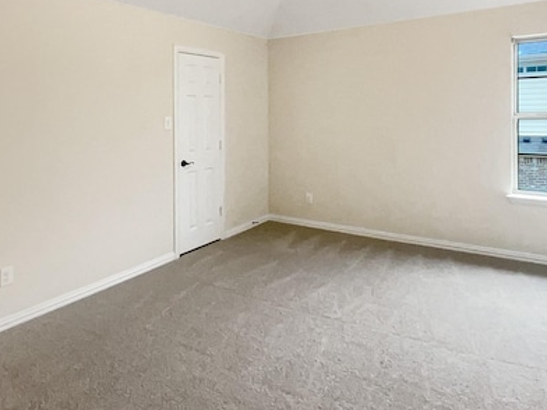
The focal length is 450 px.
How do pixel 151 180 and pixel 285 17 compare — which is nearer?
pixel 151 180

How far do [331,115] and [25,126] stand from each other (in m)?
3.29

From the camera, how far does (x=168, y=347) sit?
106 inches

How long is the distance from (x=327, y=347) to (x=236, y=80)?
3.32 m

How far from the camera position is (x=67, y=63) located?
3.19 metres

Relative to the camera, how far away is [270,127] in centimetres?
568

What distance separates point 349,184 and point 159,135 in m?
2.27

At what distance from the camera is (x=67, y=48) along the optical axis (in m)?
3.18

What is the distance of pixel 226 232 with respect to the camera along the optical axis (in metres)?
5.09

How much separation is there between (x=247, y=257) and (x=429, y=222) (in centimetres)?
194

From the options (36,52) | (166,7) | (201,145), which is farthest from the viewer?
(201,145)

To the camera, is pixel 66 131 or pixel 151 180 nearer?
pixel 66 131

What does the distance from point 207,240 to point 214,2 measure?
2.40 m

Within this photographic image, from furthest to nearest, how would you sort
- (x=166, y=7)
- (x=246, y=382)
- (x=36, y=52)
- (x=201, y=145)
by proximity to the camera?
(x=201, y=145) > (x=166, y=7) > (x=36, y=52) > (x=246, y=382)

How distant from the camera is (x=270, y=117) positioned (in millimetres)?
5653

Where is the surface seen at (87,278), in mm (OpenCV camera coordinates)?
(-1461, 569, 3509)

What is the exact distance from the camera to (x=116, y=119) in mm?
3616

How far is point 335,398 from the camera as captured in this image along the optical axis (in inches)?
87.6

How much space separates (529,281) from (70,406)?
137 inches

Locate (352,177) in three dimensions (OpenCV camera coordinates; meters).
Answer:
(0.90, -0.32, 5.17)

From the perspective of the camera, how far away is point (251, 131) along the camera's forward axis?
17.7ft

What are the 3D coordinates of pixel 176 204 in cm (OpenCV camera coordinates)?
(-94, -1, 430)

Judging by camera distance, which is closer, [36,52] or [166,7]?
[36,52]
